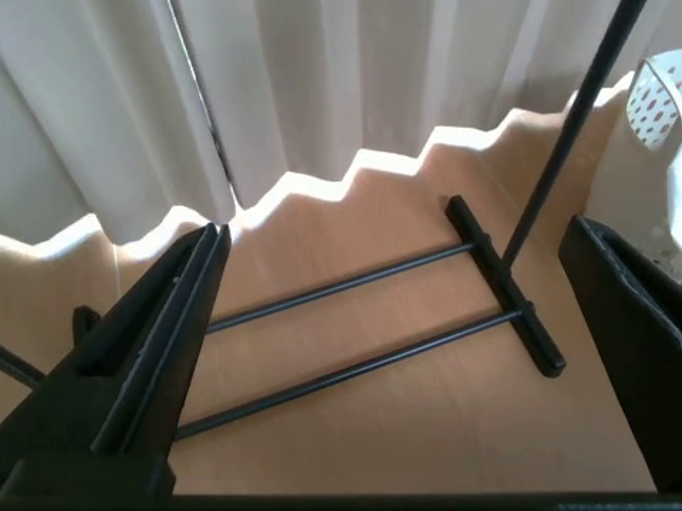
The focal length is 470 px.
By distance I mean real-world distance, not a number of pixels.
Pixel (561, 416) from pixel (68, 301), distance?

Around 914mm, point to point.

How far away from the viewer does pixel (68, 301) sit?

901mm, roughly.

If I drew a straight line from pixel (513, 169) to pixel (321, 443), how long would it be?

Best guess: 733mm.

Pixel (357, 471) nearer to the lens than pixel (168, 203)?

yes

